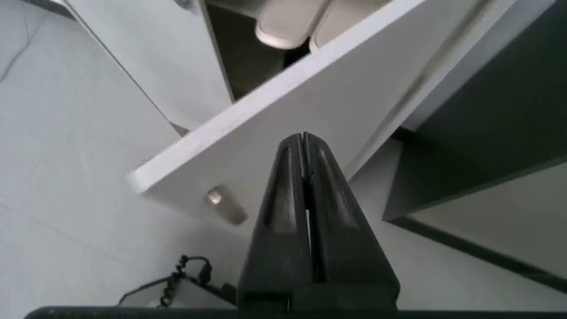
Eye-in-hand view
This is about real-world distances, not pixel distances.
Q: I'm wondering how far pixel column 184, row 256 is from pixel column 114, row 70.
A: 74.8 centimeters
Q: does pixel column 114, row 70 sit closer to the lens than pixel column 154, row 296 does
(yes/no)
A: no
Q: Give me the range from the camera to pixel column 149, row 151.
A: 100.8 centimeters
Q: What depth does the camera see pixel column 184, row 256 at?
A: 92.5 centimeters
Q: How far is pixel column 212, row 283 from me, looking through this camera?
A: 90.9 centimeters
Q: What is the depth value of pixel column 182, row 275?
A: 92.1 centimeters
